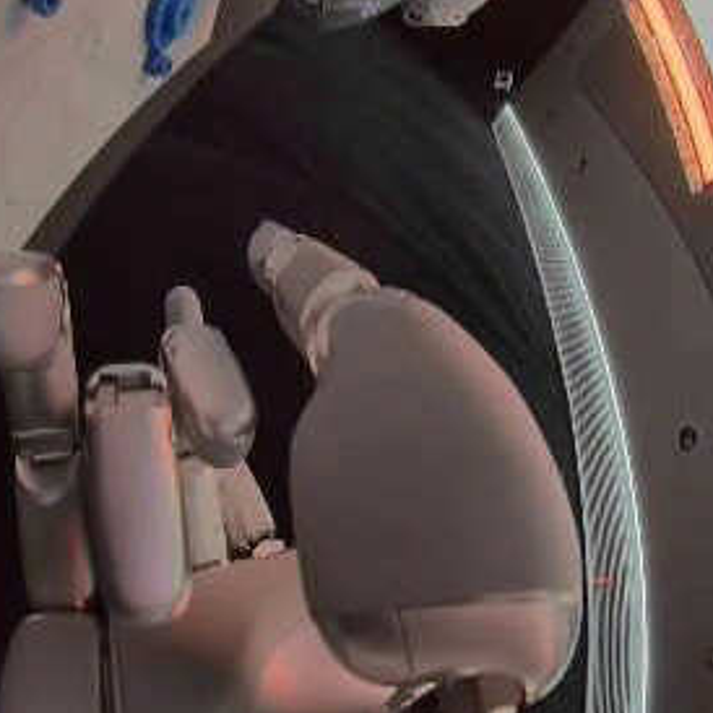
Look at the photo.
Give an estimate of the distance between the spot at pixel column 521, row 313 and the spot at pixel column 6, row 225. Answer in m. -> 1.97 m
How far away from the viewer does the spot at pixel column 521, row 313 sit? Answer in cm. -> 177 cm
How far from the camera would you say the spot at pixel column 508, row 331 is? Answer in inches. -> 62 in
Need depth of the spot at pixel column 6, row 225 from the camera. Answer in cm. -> 13 cm
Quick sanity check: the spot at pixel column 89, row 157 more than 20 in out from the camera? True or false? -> false
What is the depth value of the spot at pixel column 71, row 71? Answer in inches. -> 5 in
